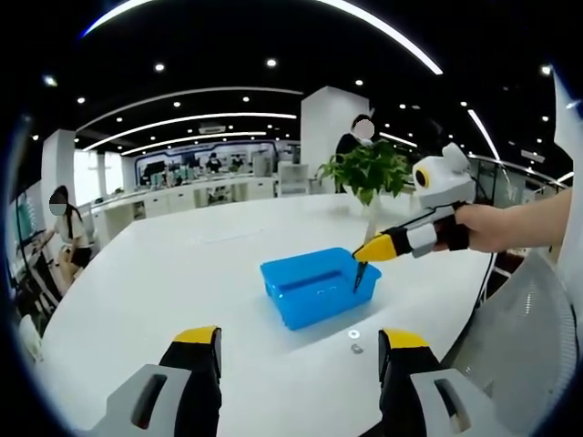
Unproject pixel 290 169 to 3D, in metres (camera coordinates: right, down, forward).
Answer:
(-0.189, -1.105, 2.994)

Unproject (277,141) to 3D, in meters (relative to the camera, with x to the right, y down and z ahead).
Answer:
(-0.680, -2.682, 4.862)

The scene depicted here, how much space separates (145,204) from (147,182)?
320.6 centimetres

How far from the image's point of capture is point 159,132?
371.0 cm

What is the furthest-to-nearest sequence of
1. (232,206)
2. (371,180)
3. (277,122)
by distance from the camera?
1. (277,122)
2. (232,206)
3. (371,180)

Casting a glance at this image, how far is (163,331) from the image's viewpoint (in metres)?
0.21

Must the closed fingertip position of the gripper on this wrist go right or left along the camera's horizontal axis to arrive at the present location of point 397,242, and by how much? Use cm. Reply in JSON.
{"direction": "right", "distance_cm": 10.2}

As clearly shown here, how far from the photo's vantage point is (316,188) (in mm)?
3237

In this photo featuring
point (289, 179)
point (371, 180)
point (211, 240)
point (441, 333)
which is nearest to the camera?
point (441, 333)

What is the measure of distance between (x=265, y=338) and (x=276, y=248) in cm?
29.6

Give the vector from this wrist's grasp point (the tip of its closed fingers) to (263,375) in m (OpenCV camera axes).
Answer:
(-0.047, 0.101, 0.062)

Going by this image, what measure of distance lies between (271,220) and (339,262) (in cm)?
42.5

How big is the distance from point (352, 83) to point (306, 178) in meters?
2.10

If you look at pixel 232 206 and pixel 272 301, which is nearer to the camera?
pixel 272 301

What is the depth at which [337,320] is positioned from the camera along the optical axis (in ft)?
0.88

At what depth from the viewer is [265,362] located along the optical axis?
19.5 centimetres

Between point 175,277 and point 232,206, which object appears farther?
point 232,206

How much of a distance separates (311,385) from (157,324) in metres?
0.25

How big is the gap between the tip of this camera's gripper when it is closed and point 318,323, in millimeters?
163

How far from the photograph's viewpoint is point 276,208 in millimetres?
938

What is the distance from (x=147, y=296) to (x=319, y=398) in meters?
0.36

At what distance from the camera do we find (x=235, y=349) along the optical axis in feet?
0.69

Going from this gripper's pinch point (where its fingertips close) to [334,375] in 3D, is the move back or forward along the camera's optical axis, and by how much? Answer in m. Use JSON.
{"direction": "forward", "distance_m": 0.062}

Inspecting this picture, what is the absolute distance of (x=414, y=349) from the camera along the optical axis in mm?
72

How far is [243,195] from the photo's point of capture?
2.85 meters

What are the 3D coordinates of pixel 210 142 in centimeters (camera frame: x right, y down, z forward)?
(-250.0, -261.8, 439.1)

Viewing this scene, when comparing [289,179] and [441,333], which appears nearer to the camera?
[441,333]
